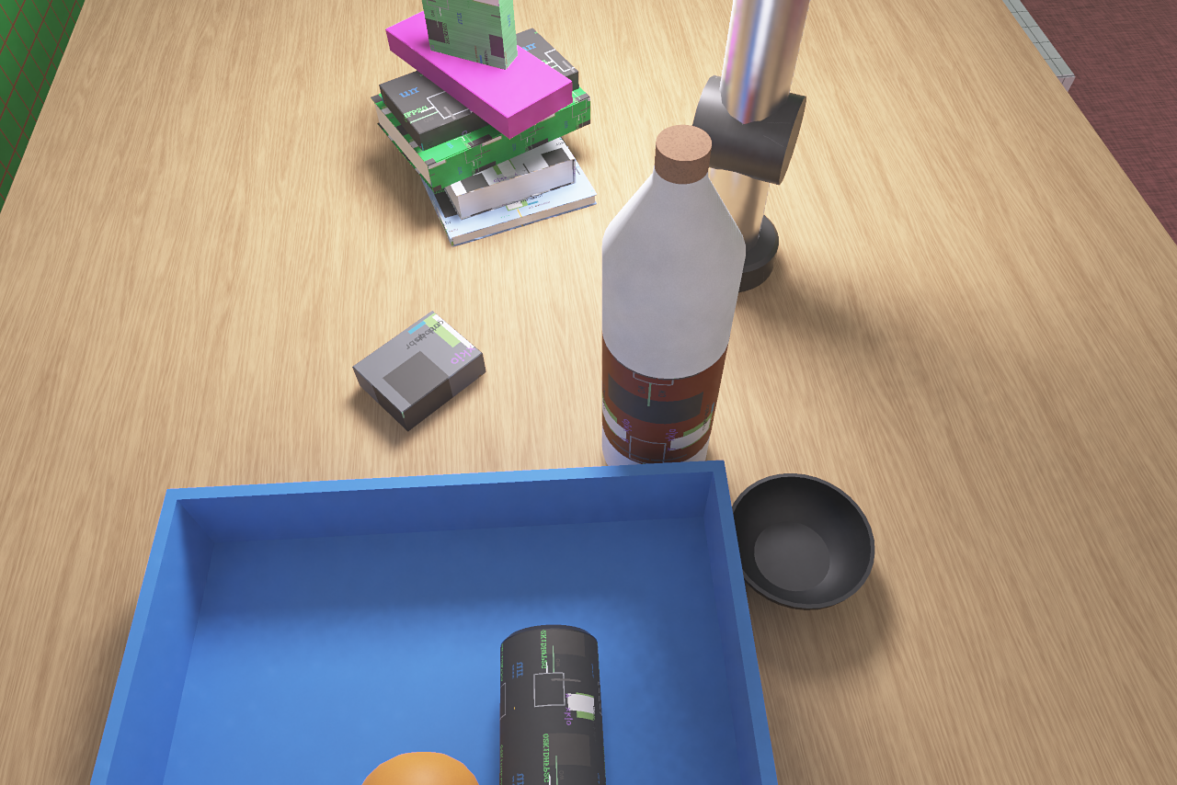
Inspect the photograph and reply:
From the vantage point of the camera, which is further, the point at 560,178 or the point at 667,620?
the point at 560,178

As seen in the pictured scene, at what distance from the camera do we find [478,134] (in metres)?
0.825

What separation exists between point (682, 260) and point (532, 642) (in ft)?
0.856

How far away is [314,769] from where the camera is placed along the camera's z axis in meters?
0.569

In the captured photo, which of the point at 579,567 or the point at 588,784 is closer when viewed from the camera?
the point at 588,784

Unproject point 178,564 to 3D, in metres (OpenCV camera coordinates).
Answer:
(-0.289, 0.122, 0.603)

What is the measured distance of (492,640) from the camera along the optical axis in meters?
0.617

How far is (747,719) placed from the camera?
0.530 metres

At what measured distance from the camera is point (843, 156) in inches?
36.11

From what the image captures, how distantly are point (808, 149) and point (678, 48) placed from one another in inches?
9.02

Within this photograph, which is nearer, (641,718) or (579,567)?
(641,718)

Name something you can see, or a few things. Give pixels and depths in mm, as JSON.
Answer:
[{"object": "bowl", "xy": [802, 541], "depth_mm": 657}]

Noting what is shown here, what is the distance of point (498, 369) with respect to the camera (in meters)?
0.761

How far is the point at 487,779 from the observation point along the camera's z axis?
56.4 centimetres

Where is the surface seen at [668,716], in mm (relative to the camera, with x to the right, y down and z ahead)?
(55, 222, 585)

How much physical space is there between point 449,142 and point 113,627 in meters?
0.504

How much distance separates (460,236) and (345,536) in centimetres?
32.6

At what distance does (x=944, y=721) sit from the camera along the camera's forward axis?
584 millimetres
